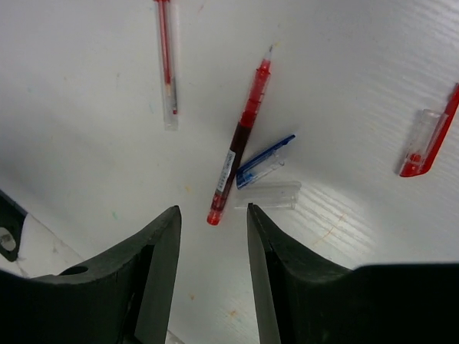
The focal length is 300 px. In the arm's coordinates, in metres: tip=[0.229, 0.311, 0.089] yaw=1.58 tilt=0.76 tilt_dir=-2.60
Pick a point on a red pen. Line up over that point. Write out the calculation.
Red pen: at (243, 128)
Spot straight below the gripper: (254, 182)
Offset right in the picture ≈ -0.006 m
Offset up in the picture ≈ 0.036 m
Picture right, in the arm's axes = (cos(yaw), sin(yaw)) = (cos(1.58), sin(1.58)) = (-0.009, 1.000)
Picture up, in the arm's axes = (-sin(yaw), cos(yaw)) = (-1.000, -0.009)
Move = offset right × picture right + offset up × picture up = -0.006 × (-0.009, 1.000) + 0.036 × (-1.000, -0.009) = (-0.036, -0.006) m
Target = tip + move = (0.229, 0.311) + (-0.036, -0.006) = (0.193, 0.305) m
Length of the move = √((-0.036)² + (-0.006)²) = 0.036 m
Lined up already (within 0.02 m)? 0.036 ≥ 0.02, so no
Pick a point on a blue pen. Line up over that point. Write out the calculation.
Blue pen: at (269, 159)
Spot straight below the gripper: (254, 182)
Offset right in the picture ≈ 0.009 m
Offset up in the picture ≈ 0.016 m
Picture right, in the arm's axes = (cos(yaw), sin(yaw)) = (cos(1.58), sin(1.58)) = (-0.009, 1.000)
Picture up, in the arm's axes = (-sin(yaw), cos(yaw)) = (-1.000, -0.009)
Move = offset right × picture right + offset up × picture up = 0.009 × (-0.009, 1.000) + 0.016 × (-1.000, -0.009) = (-0.016, 0.009) m
Target = tip + move = (0.229, 0.311) + (-0.016, 0.009) = (0.213, 0.320) m
Length of the move = √((-0.016)² + 0.009²) = 0.018 m
Lined up already (within 0.02 m)? 0.018 < 0.02, so yes
